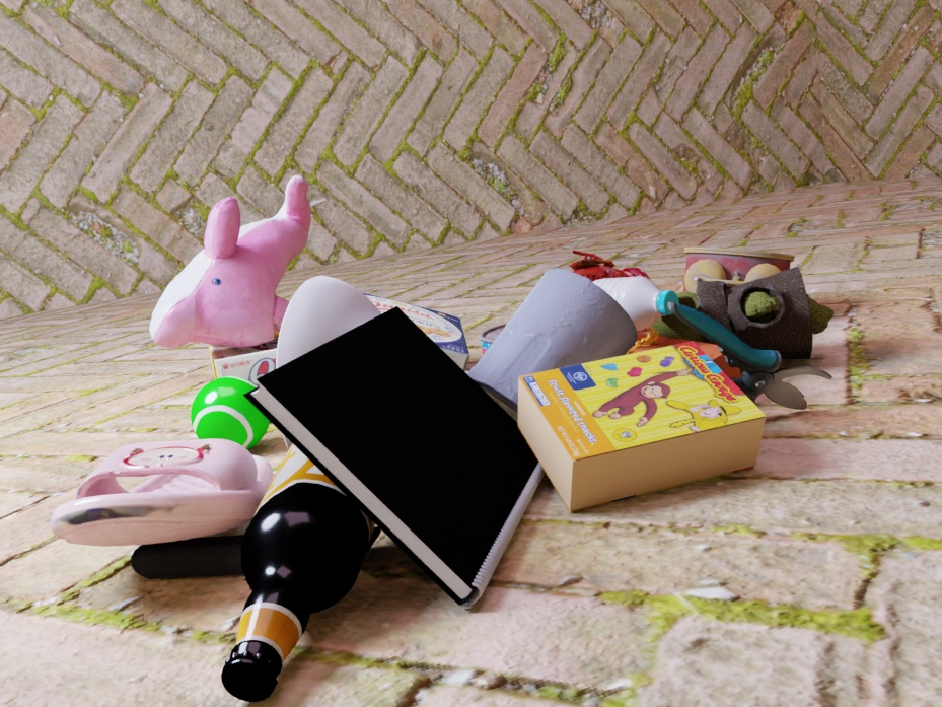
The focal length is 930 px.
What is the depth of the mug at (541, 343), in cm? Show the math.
Endpoints: (603, 289), (508, 411)
Physical span ~ 11.5 cm
Span in pixels = sqrt((603 - 508)**2 + (411 - 289)**2) = 155 px
Depth = focal length * physical span / span in pixels = 930 * 11.5 / 155 = 69.0 cm
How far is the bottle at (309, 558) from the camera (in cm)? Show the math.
Endpoints: (335, 485), (228, 691)
Physical span ~ 11.6 cm
Span in pixels = sqrt((335 - 228)**2 + (691 - 485)**2) = 232 px
Depth = focal length * physical span / span in pixels = 930 * 11.6 / 232 = 46.5 cm
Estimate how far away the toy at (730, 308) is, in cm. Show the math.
Endpoints: (678, 293), (827, 324)
Physical span ~ 13.6 cm
Span in pixels = sqrt((827 - 678)**2 + (324 - 293)**2) = 152 px
Depth = focal length * physical span / span in pixels = 930 * 13.6 / 152 = 83.2 cm
